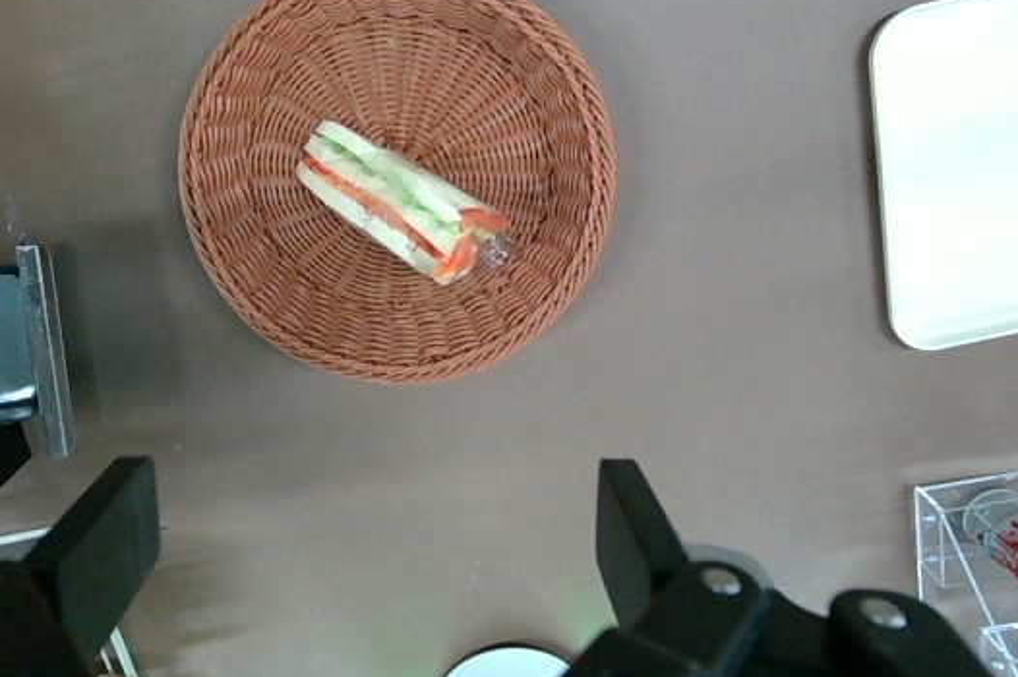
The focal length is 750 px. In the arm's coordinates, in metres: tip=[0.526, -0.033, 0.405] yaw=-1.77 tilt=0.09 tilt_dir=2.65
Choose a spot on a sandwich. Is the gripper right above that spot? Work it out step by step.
Sandwich: at (393, 202)
Where the gripper would land: (427, 194)
Gap right in the image ≈ -0.021 m
Gap up in the image ≈ -0.005 m
Image right, in the arm's axes = (cos(yaw), sin(yaw)) = (cos(-1.77), sin(-1.77)) = (-0.198, -0.980)
Image up, in the arm's axes = (-sin(yaw), cos(yaw)) = (0.980, -0.198)
Move = gap right × image right + gap up × image up = -0.021 × (-0.198, -0.980) + (-0.005) × (0.980, -0.198) = (-0.001, 0.022) m
New position = tip + move = (0.526, -0.033) + (-0.001, 0.022) = (0.525, -0.011) m
Length of the move = √((-0.001)² + 0.022²) = 0.022 m
Lined up (within 0.02 m)? 0.022 ≥ 0.02, so no
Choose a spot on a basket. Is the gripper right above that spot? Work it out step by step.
Basket: at (248, 277)
Where the gripper would land: (427, 194)
Gap right in the image ≈ -0.131 m
Gap up in the image ≈ -0.072 m
Image right, in the arm's axes = (cos(yaw), sin(yaw)) = (cos(-1.77), sin(-1.77)) = (-0.198, -0.980)
Image up, in the arm's axes = (-sin(yaw), cos(yaw)) = (0.980, -0.198)
Move = gap right × image right + gap up × image up = -0.131 × (-0.198, -0.980) + (-0.072) × (0.980, -0.198) = (-0.045, 0.143) m
New position = tip + move = (0.526, -0.033) + (-0.045, 0.143) = (0.481, 0.110) m
Length of the move = √((-0.045)² + 0.143²) = 0.150 m
Lined up (within 0.02 m)? 0.150 ≥ 0.02, so no
